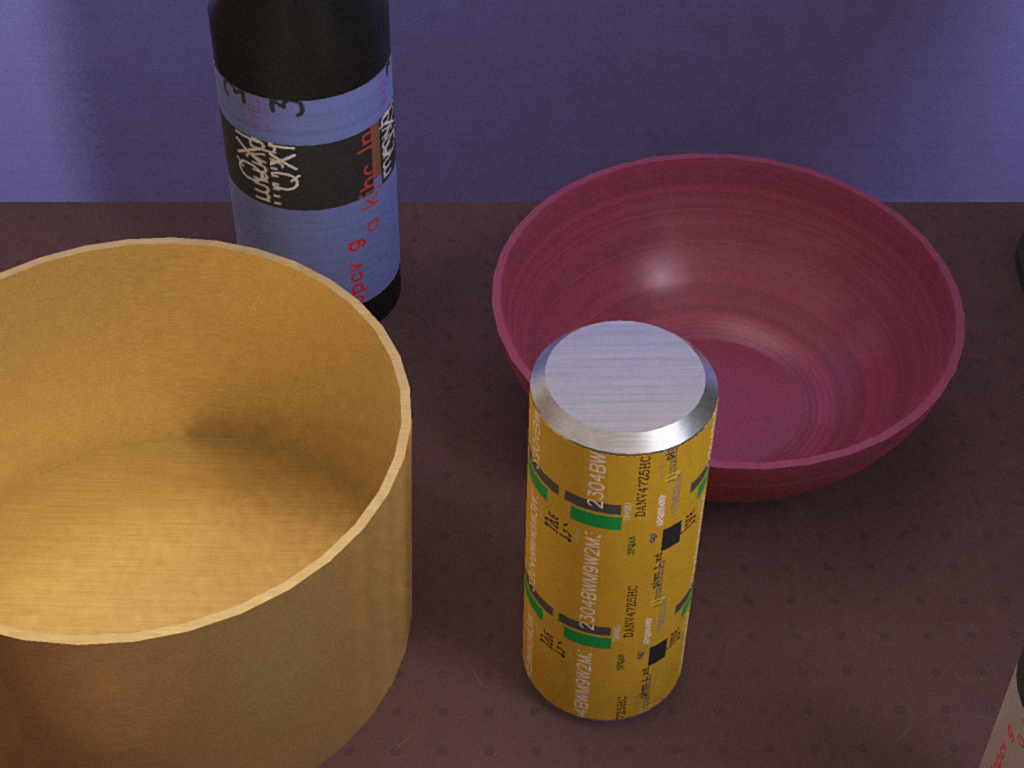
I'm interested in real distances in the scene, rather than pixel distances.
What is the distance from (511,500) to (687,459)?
0.523 ft

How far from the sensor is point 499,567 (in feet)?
1.986

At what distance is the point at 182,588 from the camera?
0.592m

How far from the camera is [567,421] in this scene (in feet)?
1.547

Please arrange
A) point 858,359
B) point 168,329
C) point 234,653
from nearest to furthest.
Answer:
1. point 234,653
2. point 168,329
3. point 858,359

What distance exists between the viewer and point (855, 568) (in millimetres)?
607

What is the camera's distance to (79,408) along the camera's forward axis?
2.034ft

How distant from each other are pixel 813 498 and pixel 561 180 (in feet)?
1.374

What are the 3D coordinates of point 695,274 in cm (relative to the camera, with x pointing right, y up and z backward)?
(7.4, 4.4, -69.3)

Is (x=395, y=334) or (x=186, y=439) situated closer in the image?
(x=186, y=439)

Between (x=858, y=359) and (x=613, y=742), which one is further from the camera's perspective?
(x=858, y=359)

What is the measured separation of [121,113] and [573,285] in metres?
0.400

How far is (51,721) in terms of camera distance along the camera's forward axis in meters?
0.492

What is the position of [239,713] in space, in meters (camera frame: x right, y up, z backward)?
(-0.079, -0.096, -0.502)

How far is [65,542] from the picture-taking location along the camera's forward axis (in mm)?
606

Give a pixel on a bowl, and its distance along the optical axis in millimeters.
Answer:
(756, 297), 690 millimeters

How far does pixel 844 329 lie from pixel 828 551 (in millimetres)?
101

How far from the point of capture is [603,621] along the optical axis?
20.42 inches
